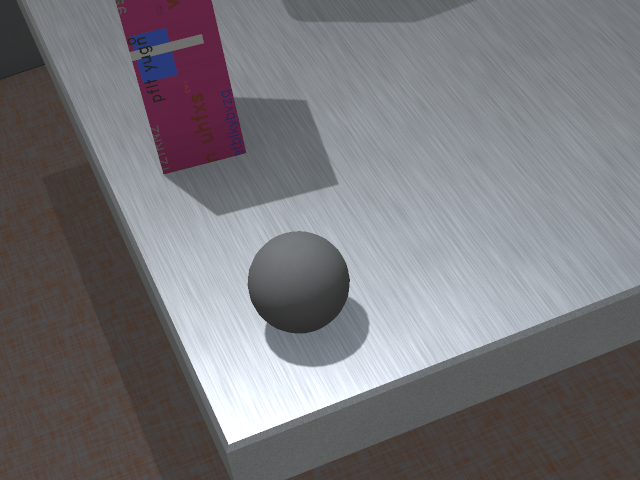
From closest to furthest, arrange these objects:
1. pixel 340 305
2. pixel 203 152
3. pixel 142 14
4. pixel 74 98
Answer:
1. pixel 340 305
2. pixel 142 14
3. pixel 203 152
4. pixel 74 98

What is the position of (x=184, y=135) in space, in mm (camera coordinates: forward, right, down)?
(682, -60, -47)

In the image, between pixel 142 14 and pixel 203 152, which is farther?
pixel 203 152

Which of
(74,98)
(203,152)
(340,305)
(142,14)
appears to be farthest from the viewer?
(74,98)

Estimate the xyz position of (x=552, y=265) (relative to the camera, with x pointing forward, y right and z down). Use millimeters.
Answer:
(612, 93, 10)

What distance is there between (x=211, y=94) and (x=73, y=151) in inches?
58.76

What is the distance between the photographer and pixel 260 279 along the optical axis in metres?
0.583

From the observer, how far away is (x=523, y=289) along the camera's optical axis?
60.4 centimetres

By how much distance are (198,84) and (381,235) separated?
10.6cm

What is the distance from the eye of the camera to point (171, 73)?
66.0 cm

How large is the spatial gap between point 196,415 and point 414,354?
1.161 m

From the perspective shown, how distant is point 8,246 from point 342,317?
145.1 cm

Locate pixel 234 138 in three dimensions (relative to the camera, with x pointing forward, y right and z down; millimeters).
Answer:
(689, -38, -46)

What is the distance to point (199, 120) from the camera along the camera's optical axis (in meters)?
0.678

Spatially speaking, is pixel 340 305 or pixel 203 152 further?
pixel 203 152

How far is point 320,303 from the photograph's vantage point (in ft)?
1.905

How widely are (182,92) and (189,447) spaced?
106.7cm

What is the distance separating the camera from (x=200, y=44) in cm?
65.4

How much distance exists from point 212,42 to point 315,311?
5.54 inches

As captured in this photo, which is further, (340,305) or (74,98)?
(74,98)

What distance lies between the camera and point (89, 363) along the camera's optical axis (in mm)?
1812

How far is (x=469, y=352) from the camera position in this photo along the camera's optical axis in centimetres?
58.3

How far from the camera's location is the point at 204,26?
0.649 metres
